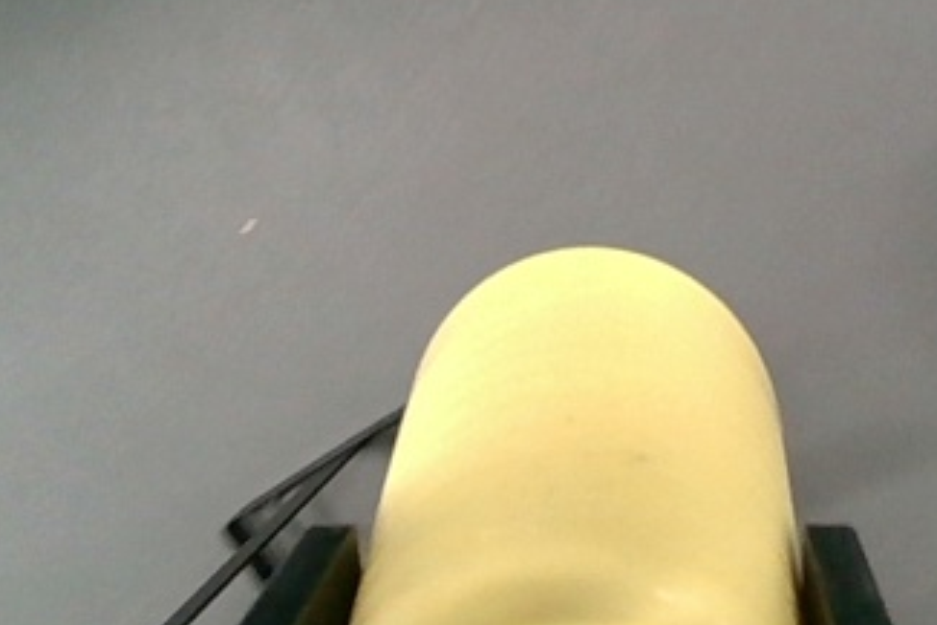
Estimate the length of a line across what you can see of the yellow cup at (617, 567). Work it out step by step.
Physical size: about 5.1 cm
Edges: (367, 567), (797, 567)
Size in pixels = 797 - 367 = 430 px
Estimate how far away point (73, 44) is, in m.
0.408
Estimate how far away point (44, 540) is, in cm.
45.5
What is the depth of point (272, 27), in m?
0.392
